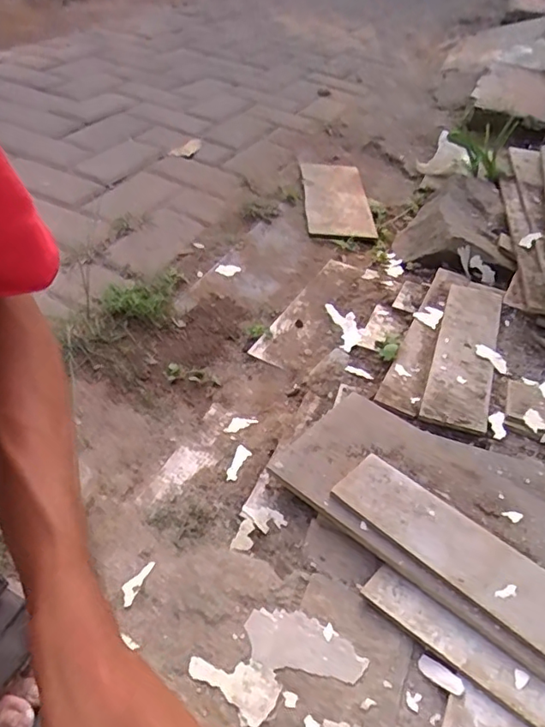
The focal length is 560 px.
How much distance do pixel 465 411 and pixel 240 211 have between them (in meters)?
0.629

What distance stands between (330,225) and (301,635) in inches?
30.58

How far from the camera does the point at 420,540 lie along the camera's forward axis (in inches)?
19.60

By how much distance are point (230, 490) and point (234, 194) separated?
0.726 m

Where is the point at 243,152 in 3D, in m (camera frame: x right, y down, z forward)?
(-0.066, -0.485, 1.284)

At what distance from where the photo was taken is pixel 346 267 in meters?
0.956

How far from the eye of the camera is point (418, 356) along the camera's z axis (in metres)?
0.731

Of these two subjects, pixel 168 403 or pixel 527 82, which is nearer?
pixel 168 403

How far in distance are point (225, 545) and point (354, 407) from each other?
215mm

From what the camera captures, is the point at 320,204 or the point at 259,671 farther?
the point at 320,204

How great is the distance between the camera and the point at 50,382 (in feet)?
1.071

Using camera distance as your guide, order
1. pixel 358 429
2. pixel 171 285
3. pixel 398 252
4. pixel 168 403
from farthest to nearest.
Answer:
pixel 398 252 > pixel 171 285 > pixel 168 403 > pixel 358 429

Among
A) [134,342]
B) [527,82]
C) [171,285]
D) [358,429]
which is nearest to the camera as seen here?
[358,429]

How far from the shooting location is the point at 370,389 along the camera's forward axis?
70.8 cm

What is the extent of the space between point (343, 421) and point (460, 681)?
272mm

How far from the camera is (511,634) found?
440 millimetres

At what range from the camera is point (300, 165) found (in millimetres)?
1274

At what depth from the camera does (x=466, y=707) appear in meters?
0.422

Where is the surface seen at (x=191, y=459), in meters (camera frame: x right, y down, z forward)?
(-0.090, 0.108, 0.625)

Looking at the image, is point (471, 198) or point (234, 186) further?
point (234, 186)

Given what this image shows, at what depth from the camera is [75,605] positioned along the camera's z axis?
251 millimetres

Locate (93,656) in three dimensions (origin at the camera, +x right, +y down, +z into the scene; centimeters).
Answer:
(-7.7, 12.6, 24.1)

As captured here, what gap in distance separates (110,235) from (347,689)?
76.3 cm
